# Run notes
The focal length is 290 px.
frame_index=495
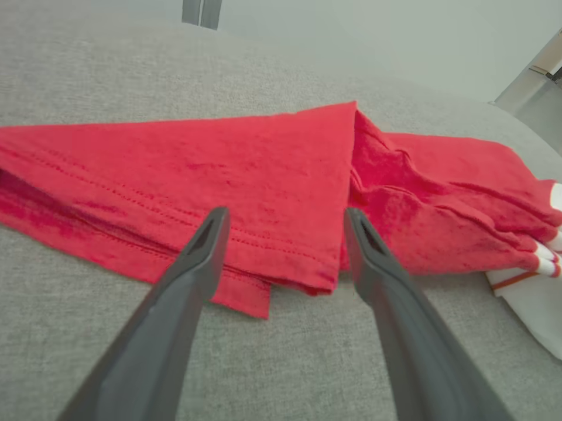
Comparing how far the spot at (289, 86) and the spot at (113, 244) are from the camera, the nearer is the spot at (113, 244).
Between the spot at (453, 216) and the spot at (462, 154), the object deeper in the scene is the spot at (462, 154).
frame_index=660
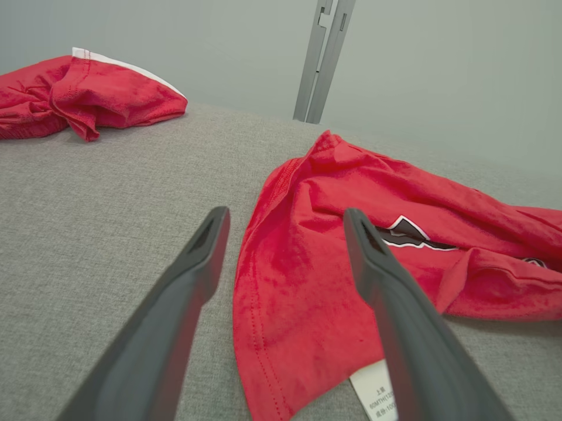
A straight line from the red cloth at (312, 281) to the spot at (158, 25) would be 703 millimetres long.
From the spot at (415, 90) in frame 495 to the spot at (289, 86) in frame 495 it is 227 millimetres.
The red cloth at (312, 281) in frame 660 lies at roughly 185 millimetres from the camera.
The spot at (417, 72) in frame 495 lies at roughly 807 millimetres from the camera.
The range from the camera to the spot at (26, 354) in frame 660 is 143 millimetres.
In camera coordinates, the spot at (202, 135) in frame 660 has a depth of 330 millimetres.
